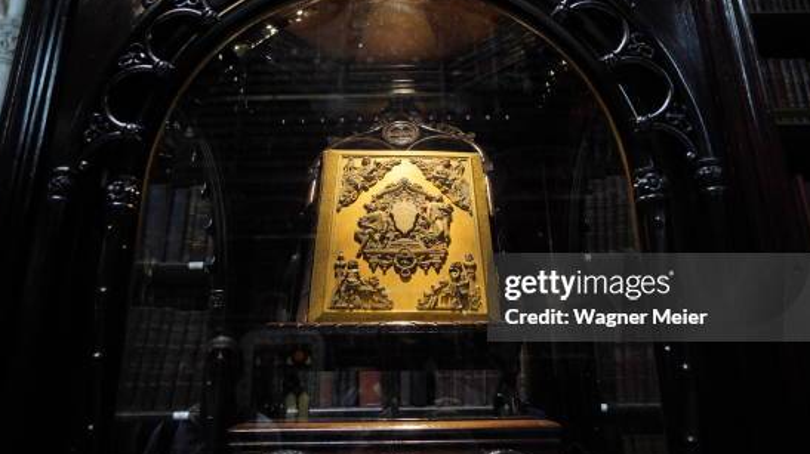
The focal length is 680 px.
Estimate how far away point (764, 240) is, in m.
1.285
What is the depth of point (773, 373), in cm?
122.5
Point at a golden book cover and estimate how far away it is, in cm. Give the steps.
Pixel: (402, 238)
Endpoints: (311, 292), (486, 187)
Span in pixels = √((486 - 311)² + (292 - 187)²) = 204 px
Real span ≈ 47.5 cm
Distance = focal length × real span / span in pixels = 680 × 47.5 / 204 = 158.3 cm
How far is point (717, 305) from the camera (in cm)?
126.5
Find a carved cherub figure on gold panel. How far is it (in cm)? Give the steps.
Pixel: (357, 289)
Endpoints: (333, 268), (391, 308)
Span in pixels = √((391 - 333)² + (308 - 268)²) = 70 px
Real span ≈ 15.8 cm
Distance = focal length × real span / span in pixels = 680 × 15.8 / 70 = 153.5 cm
